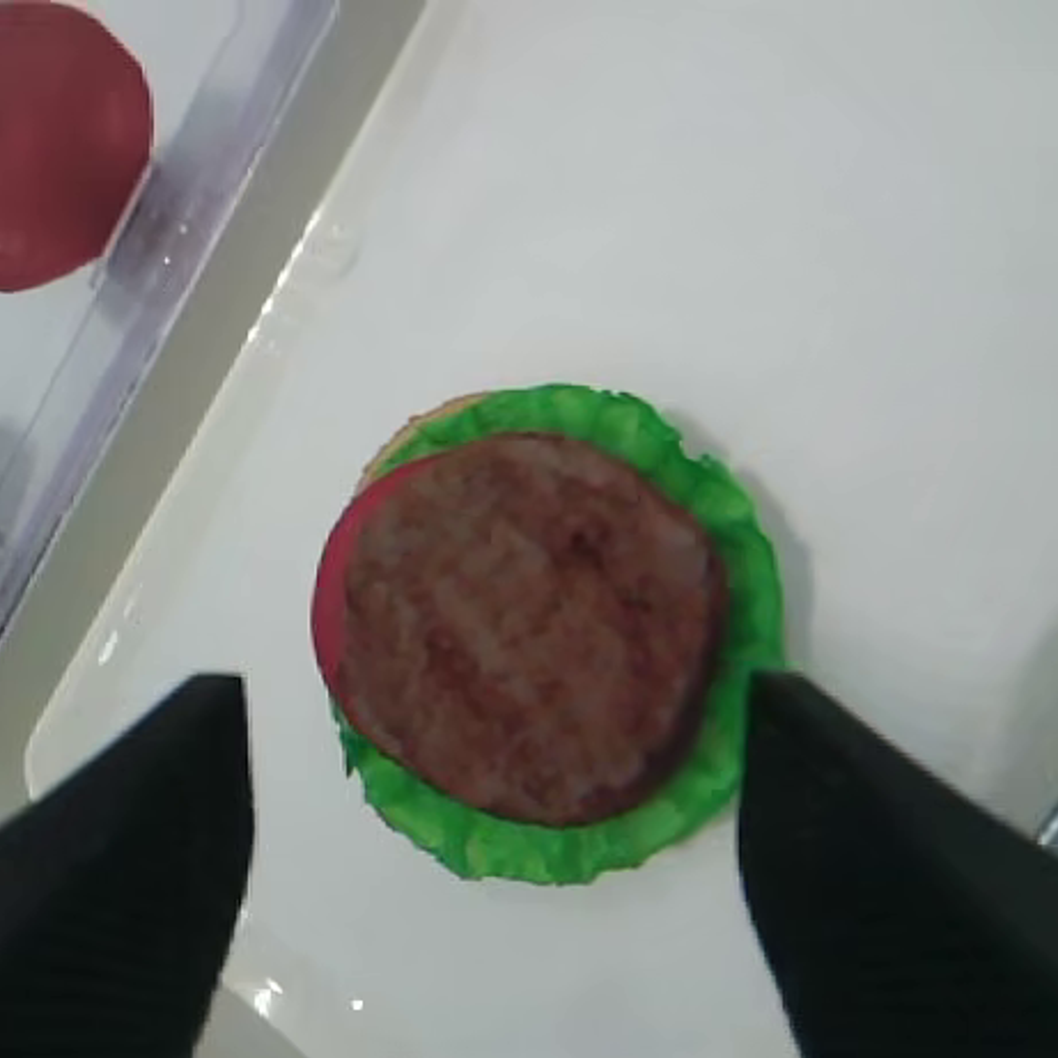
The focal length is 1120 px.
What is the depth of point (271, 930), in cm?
32.0
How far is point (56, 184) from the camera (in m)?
0.309
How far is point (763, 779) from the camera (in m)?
0.112
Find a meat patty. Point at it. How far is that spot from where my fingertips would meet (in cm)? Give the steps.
Where the fingertips would meet: at (493, 745), depth ≈ 12.2 cm
Meat patty: at (533, 597), depth ≈ 24.9 cm
Ahead = object depth − fingertip depth = 24.9 − 12.2 = 12.7 cm
Right of the fingertips ≈ 0.8 cm
Down from the fingertips ≈ -0.7 cm
Total distance = √(ahead² + right² + down²) = √(12.7² + 0.8² + (-0.7)²) = 12.7 cm
